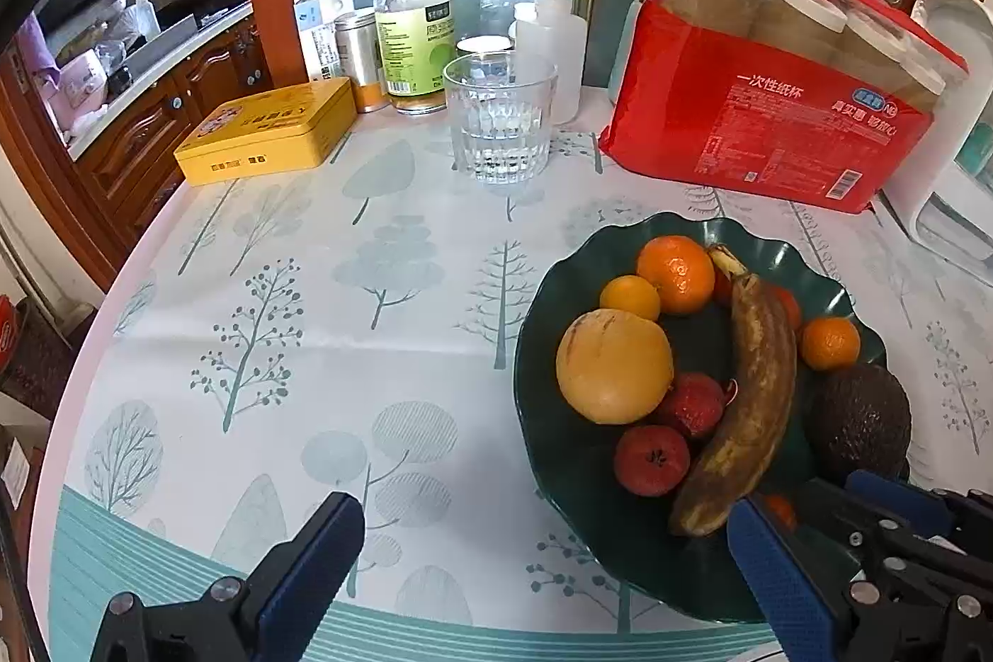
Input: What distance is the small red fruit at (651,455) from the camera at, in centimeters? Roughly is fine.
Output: ~18cm
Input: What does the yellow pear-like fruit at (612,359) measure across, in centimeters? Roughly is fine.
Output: ~5cm
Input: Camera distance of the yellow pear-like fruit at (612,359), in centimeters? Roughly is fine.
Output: ~18cm
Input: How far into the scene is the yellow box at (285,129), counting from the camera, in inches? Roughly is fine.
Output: ~11in
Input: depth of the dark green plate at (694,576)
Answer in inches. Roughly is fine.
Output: ~7in
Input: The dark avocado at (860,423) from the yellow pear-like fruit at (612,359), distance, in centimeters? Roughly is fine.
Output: ~13cm
